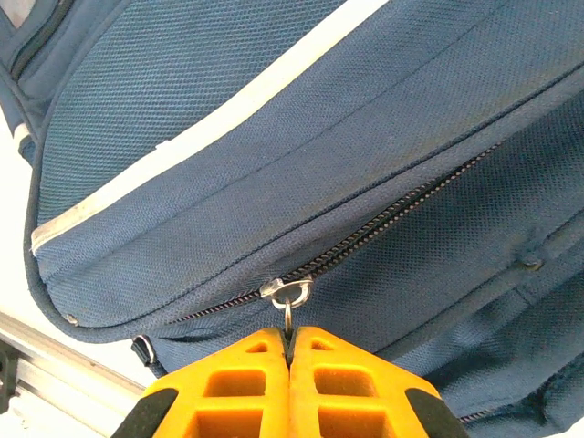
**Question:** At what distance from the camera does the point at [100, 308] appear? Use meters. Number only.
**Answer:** 0.122

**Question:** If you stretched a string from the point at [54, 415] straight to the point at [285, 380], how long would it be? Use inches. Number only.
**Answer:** 15.6

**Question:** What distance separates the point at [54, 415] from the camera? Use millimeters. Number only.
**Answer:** 345

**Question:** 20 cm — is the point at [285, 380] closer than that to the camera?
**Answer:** yes

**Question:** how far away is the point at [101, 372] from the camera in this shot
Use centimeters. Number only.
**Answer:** 31.5

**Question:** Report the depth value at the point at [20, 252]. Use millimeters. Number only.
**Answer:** 342

